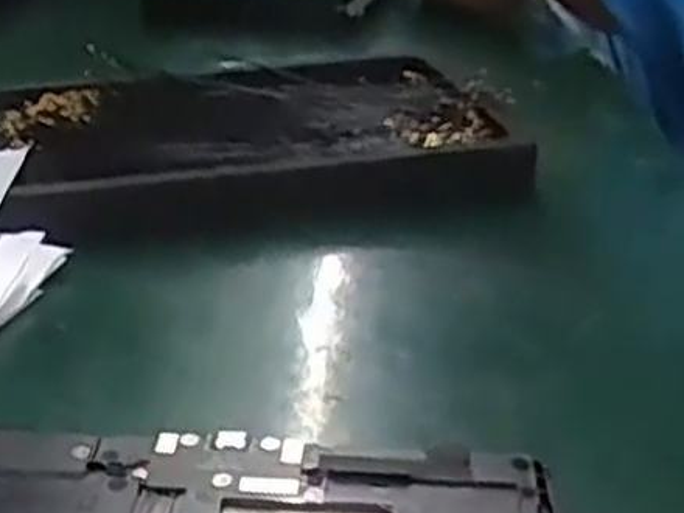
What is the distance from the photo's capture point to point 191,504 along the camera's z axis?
9.58 inches

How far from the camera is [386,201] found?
0.463 m

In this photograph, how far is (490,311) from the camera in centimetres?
38.2

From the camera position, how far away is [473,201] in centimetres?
47.2

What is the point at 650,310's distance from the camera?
39.9 cm

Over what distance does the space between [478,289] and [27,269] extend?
16.2 centimetres

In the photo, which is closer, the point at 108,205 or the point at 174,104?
the point at 108,205

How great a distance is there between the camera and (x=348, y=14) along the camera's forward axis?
73.6 cm

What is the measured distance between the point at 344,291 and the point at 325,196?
0.273ft

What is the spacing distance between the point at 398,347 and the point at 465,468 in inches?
4.10

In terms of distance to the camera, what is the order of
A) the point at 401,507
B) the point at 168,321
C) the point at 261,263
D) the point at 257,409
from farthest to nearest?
the point at 261,263
the point at 168,321
the point at 257,409
the point at 401,507

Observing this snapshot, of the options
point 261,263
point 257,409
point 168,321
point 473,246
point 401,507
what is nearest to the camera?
point 401,507

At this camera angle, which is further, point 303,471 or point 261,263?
point 261,263

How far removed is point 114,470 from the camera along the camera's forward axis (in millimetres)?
253

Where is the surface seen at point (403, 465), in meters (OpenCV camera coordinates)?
(0.014, 0.049, 0.259)

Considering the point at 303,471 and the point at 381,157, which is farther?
the point at 381,157

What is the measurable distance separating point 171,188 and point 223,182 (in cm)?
2.1

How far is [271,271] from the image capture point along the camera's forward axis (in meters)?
0.402

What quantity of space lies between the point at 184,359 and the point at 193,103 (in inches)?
8.89

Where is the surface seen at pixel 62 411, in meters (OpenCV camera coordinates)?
(-0.086, 0.048, 0.327)

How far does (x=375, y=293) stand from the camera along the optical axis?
381mm

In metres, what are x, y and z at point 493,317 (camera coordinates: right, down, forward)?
(0.051, 0.021, 0.380)

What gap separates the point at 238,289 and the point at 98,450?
0.132 meters
